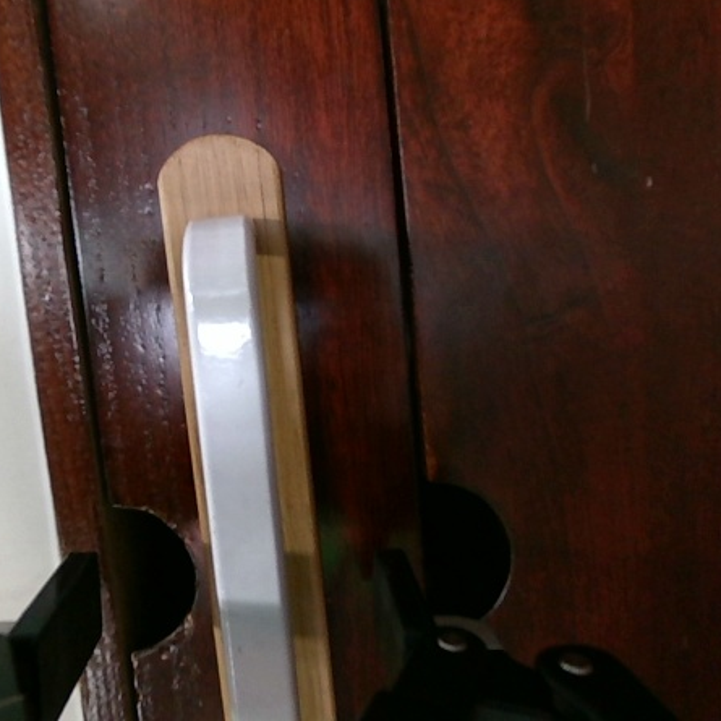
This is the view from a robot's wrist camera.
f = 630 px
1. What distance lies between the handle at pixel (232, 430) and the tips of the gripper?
5.3 cm
